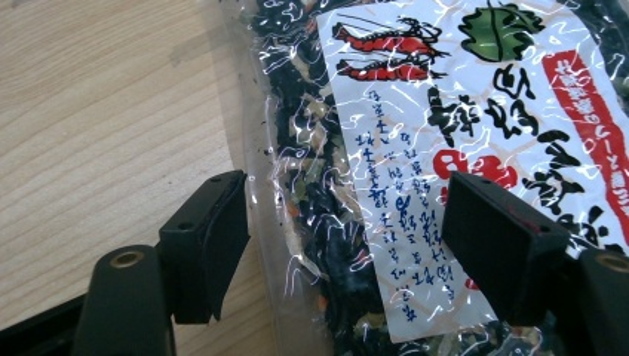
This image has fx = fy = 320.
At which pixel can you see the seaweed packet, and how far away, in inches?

(416,149), 4.3 inches

